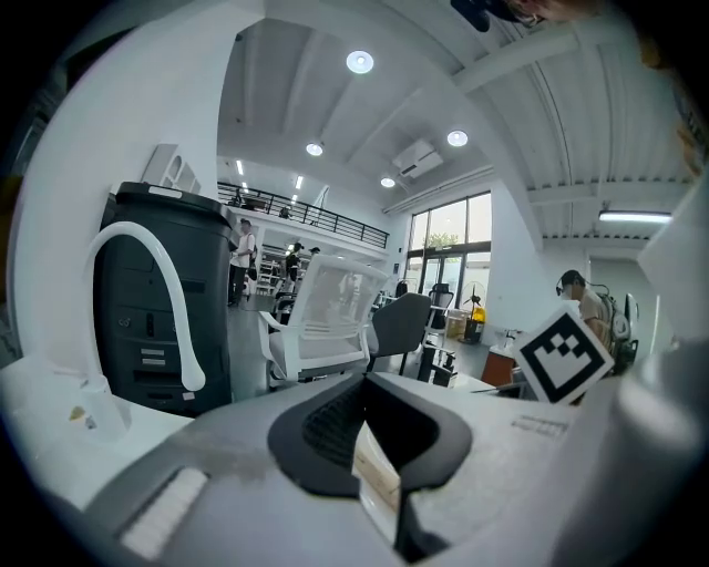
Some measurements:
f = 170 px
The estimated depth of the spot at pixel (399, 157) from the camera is 4.1 metres.
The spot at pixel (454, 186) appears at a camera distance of 4.0 metres.
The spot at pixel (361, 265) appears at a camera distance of 0.7 metres.
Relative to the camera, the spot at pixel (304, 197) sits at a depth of 5.4 metres.
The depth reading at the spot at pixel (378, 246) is 6.5 metres.
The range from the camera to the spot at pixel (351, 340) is 0.9 metres.
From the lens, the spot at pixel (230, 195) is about 4.2 metres away.
